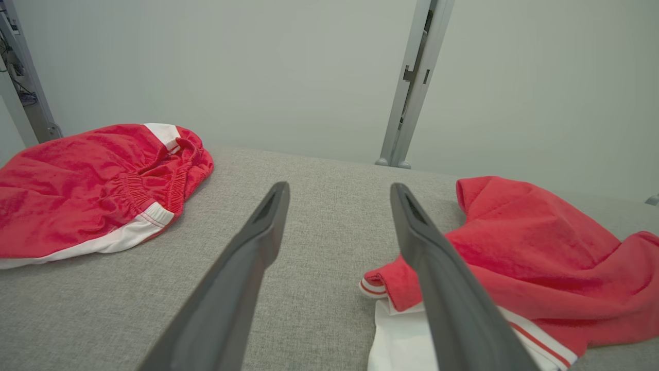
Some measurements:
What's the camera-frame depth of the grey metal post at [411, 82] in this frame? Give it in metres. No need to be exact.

Looks like 0.66 m.

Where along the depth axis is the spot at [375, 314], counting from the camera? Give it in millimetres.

It's about 191 mm away.

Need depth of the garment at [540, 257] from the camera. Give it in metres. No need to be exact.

It's 0.20 m away.

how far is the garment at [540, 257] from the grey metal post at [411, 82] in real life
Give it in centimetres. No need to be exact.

It's about 56 cm.

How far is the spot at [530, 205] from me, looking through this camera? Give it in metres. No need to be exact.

Maybe 0.23 m.

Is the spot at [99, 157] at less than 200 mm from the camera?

no

